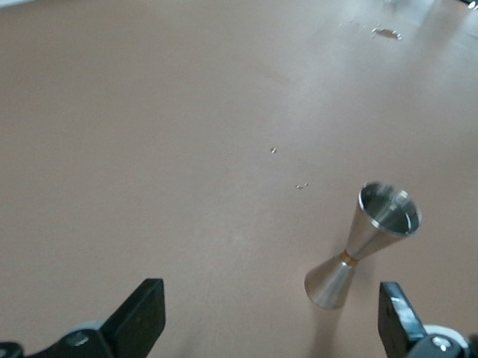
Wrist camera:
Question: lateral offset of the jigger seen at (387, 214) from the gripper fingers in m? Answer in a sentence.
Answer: The side-to-side move that centers the gripper on the jigger is 0.080 m right.

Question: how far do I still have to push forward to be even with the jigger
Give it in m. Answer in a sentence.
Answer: The approach depth from the fingertips to the jigger is about 0.112 m.

